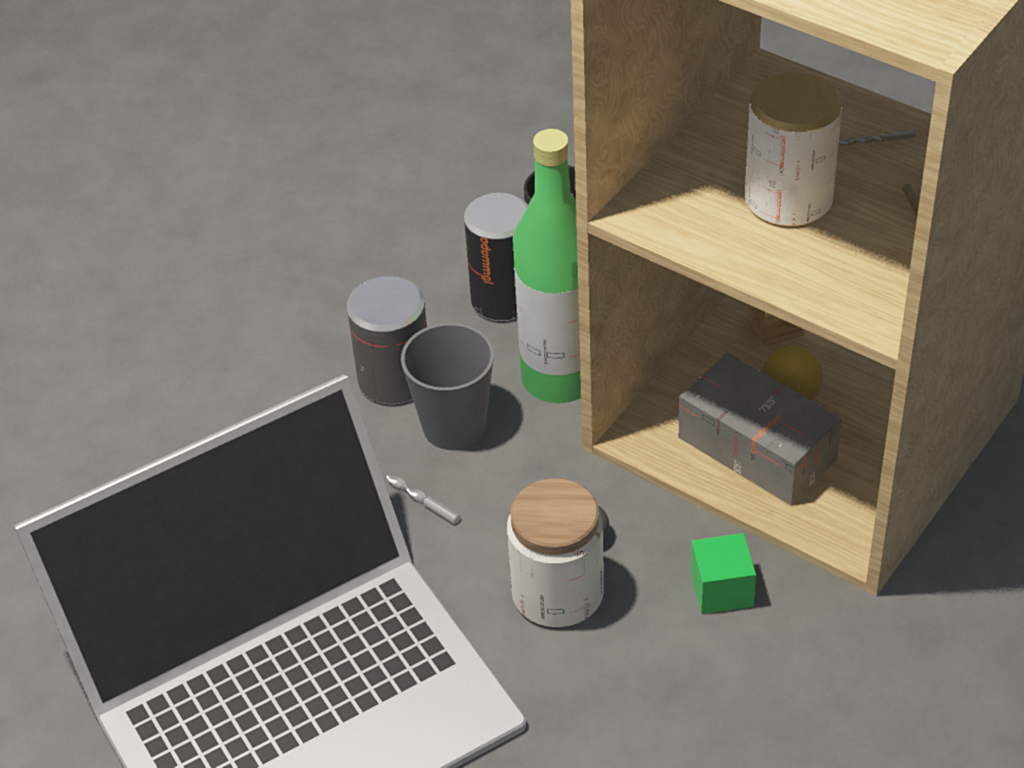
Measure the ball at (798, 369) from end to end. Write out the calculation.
Physical size ≈ 5.3 cm
Opposite edges: (772, 354), (821, 382)
Size in the image = √((821 − 772)² + (382 − 354)²) = 56 px
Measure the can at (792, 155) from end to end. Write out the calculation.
Physical size ≈ 12.7 cm
Opposite edges: (789, 225), (797, 72)
Size in the image = √((797 − 789)² + (225 − 72)²) = 153 px
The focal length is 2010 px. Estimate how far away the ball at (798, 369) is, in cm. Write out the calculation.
Distance = focal length × physical size ÷ size in the image = 2010 × 5.3 ÷ 56 = 190.2 cm
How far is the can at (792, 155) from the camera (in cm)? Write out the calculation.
Distance = focal length × physical size ÷ size in the image = 2010 × 12.7 ÷ 153 = 166.8 cm
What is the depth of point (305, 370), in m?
2.00
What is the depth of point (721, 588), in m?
1.76
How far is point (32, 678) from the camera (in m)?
1.76
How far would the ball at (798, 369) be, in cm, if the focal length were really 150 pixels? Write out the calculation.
Distance = focal length × physical size ÷ size in the image = 150 × 5.3 ÷ 56 = 14.2 cm
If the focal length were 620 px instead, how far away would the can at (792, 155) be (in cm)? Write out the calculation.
Distance = focal length × physical size ÷ size in the image = 620 × 12.7 ÷ 153 = 51.5 cm
